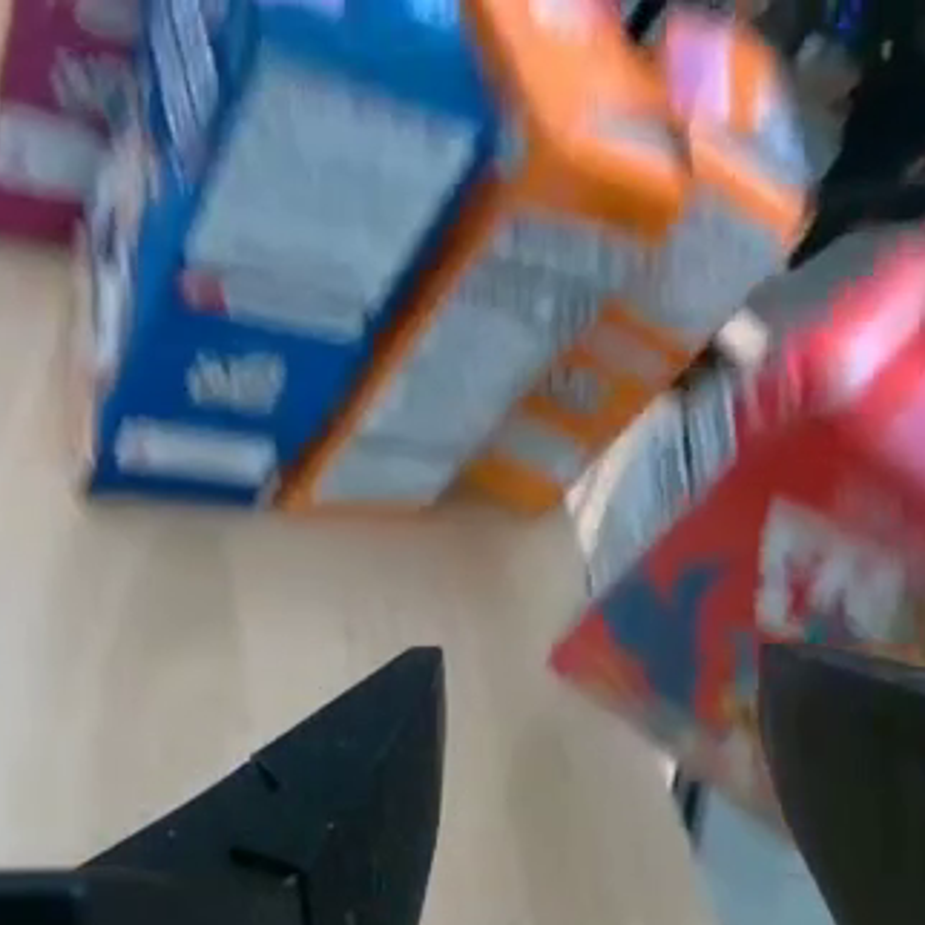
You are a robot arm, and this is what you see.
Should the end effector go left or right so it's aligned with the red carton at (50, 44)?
left
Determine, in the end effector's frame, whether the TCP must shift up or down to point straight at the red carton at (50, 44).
up
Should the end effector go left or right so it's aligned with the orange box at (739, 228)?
right
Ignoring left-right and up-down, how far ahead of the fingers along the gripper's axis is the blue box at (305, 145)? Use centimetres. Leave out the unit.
6.2
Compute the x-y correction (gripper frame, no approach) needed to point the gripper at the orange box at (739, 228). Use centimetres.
3.9 to the right, then 4.7 up
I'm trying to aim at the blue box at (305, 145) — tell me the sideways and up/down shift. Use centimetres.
4.3 to the left, then 6.2 up
